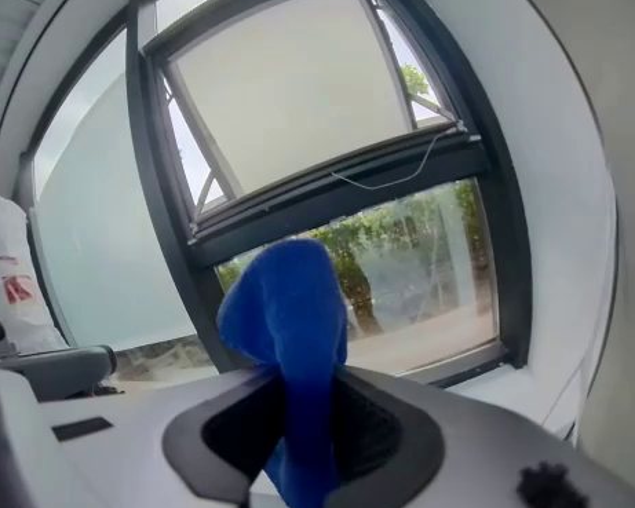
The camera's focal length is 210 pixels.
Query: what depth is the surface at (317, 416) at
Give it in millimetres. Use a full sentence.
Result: Looking through the camera, the surface at (317, 416) is about 79 millimetres away.
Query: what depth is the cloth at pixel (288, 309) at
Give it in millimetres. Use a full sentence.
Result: Looking through the camera, the cloth at pixel (288, 309) is about 94 millimetres away.
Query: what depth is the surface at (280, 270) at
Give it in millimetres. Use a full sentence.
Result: Looking through the camera, the surface at (280, 270) is about 100 millimetres away.
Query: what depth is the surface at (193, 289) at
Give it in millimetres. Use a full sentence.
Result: Looking through the camera, the surface at (193, 289) is about 528 millimetres away.
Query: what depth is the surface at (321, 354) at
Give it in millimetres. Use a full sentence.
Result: Looking through the camera, the surface at (321, 354) is about 86 millimetres away.
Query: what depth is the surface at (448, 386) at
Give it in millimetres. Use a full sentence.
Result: Looking through the camera, the surface at (448, 386) is about 529 millimetres away.
